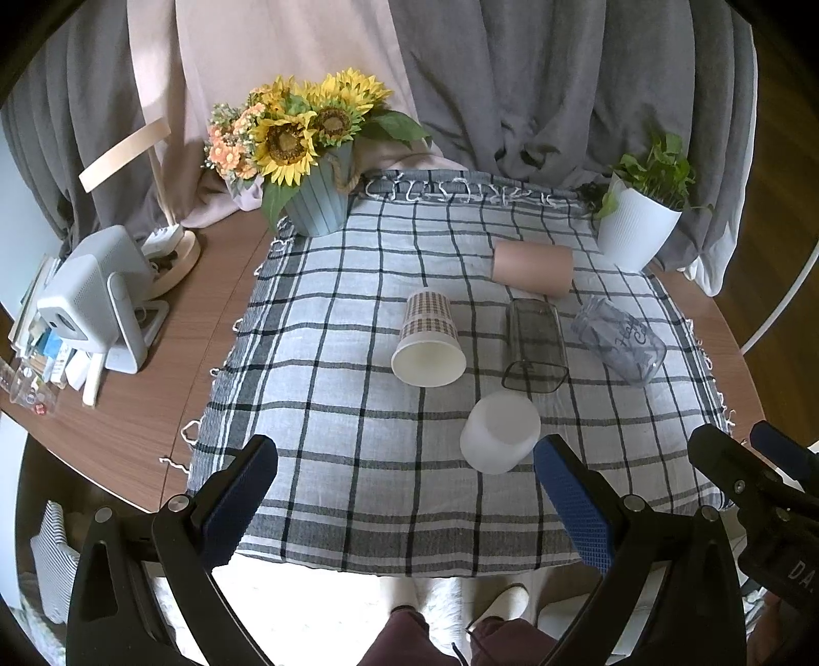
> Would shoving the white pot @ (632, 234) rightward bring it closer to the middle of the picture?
no
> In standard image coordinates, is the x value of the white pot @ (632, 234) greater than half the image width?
yes
